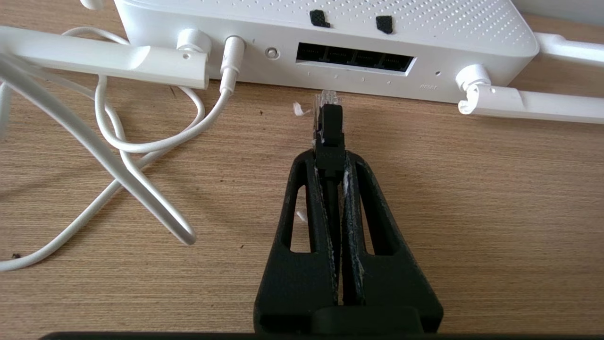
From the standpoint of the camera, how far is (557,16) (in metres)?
0.246

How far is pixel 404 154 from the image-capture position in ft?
0.470

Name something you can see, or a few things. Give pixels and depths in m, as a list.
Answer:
- router (325, 45): 0.140 m

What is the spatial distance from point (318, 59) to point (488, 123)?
0.320ft

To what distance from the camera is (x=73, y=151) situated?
0.389ft

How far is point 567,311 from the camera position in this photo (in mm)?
121

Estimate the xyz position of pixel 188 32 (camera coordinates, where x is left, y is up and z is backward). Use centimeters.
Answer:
(4.8, 5.9, -12.6)

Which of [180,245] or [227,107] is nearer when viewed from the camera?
[180,245]

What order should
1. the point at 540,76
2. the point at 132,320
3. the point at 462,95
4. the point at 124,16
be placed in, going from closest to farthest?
the point at 132,320, the point at 124,16, the point at 462,95, the point at 540,76

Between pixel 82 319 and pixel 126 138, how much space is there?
6.9 cm

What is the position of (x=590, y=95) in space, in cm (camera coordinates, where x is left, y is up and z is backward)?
(-18.2, 5.1, -19.2)

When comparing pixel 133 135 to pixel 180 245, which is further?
pixel 133 135

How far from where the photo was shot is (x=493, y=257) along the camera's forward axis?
0.409 ft

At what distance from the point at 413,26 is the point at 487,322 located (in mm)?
127

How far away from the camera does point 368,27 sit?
0.435ft

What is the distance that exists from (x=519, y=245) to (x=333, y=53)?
4.68 inches

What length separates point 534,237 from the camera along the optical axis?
132 mm

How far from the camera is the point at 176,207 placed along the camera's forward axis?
114 mm
